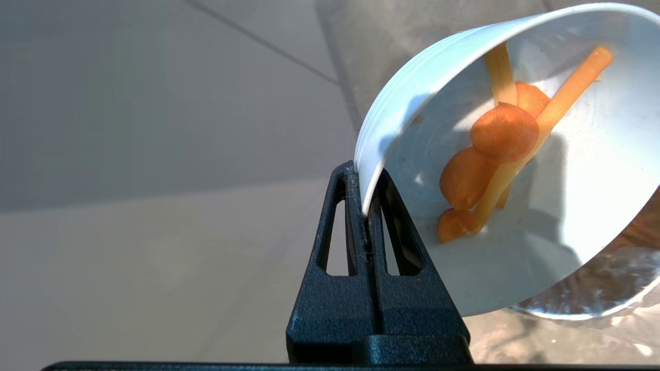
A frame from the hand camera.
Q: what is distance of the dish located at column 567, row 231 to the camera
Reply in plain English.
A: In this image, the depth of the dish located at column 567, row 231 is roughly 17 cm.
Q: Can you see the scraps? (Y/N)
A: Y.
